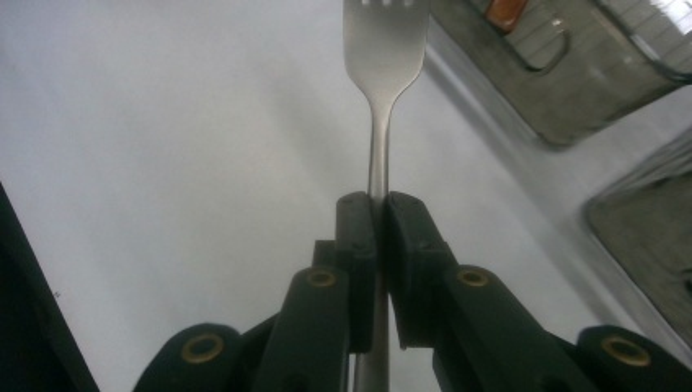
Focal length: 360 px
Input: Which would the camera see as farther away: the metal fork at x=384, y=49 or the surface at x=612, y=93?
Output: the surface at x=612, y=93
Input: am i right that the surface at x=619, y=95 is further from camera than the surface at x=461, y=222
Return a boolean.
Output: false
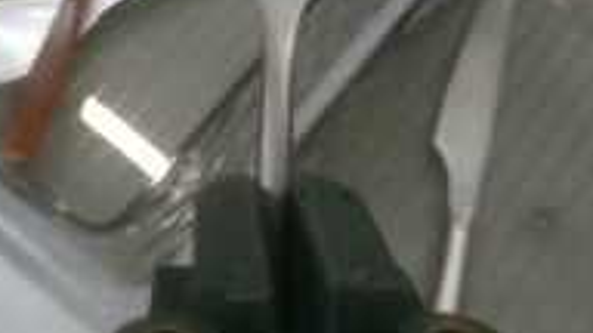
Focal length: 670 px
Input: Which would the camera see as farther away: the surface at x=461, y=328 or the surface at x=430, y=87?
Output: the surface at x=430, y=87
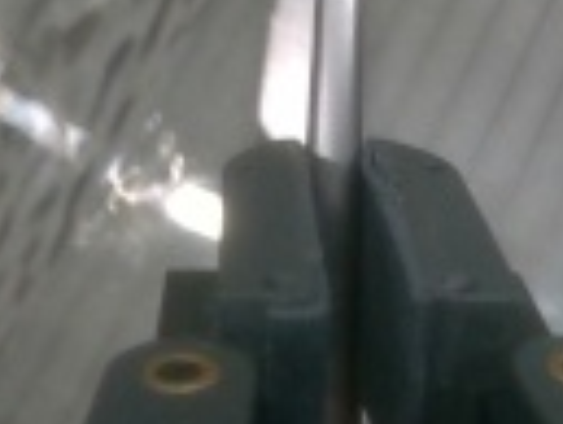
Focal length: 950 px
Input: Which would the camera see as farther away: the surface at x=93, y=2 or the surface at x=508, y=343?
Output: the surface at x=93, y=2
